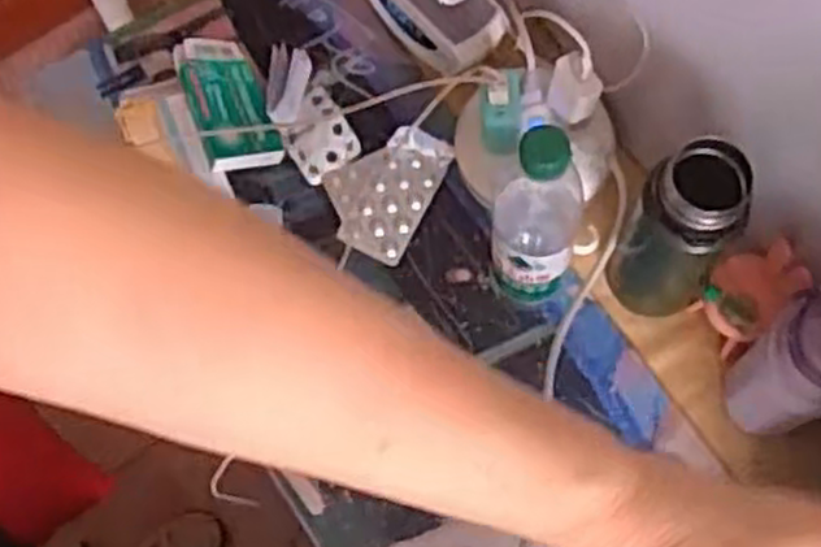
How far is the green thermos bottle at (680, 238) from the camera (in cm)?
74.0
